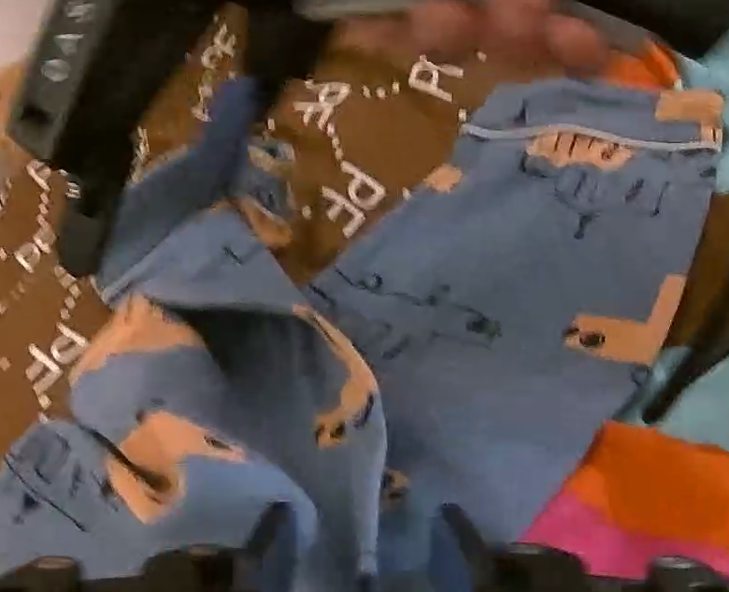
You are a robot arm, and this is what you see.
**How far is it from the surface at (713,405) over to the surface at (435,11)? [m]**
0.133

**Which one is farther, camera-wise: the surface at (475,269) or the surface at (705,430)?**
surface at (475,269)

**Give the 3D distance separating the surface at (155,481) and the surface at (592,325). [m]**
0.153

**Which sits further from the lens, the surface at (435,11) or the surface at (155,481)?**
surface at (155,481)

**I'd like to know which is nearer the camera: the surface at (634,478) or the surface at (592,325).**
surface at (634,478)

**Give me the depth of the surface at (713,405). [m]**
0.180

